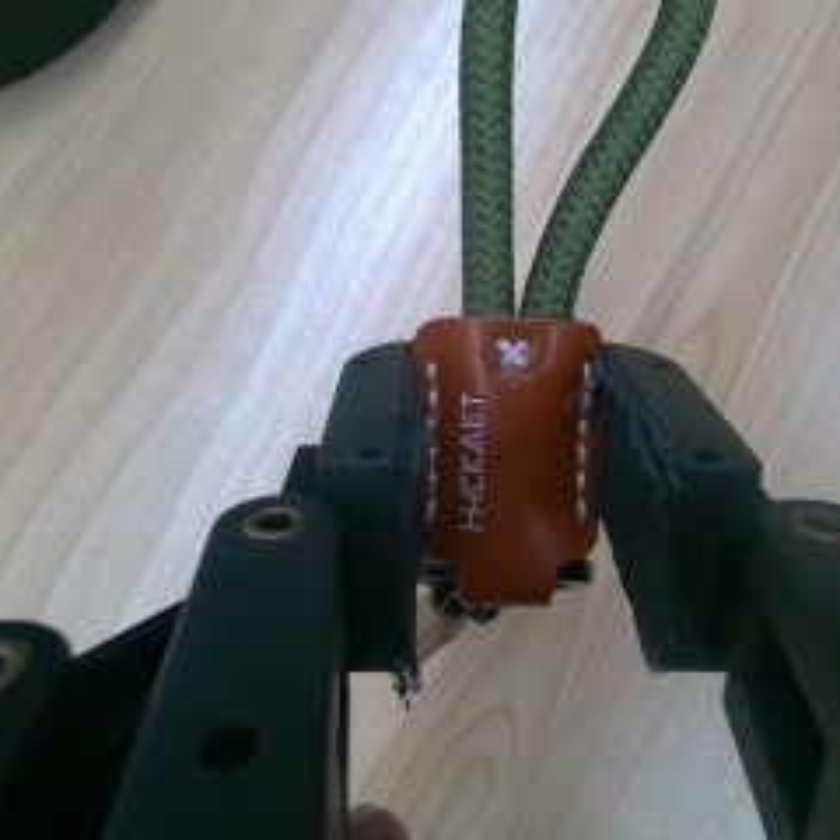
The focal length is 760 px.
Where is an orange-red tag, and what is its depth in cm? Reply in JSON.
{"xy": [505, 376], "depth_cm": 9.3}
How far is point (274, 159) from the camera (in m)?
0.21
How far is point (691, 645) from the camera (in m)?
0.08
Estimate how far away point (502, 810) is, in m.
0.19
